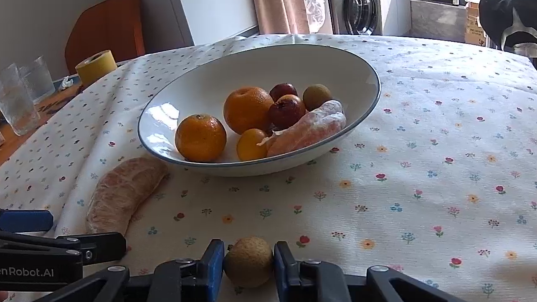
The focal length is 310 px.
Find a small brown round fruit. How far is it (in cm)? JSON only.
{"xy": [247, 263], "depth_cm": 12.4}
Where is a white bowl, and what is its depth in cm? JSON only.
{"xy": [201, 90], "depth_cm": 31.8}
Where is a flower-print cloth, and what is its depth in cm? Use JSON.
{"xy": [454, 186], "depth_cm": 17.6}
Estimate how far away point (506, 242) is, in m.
0.133
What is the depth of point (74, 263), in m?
0.129
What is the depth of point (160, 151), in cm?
22.1
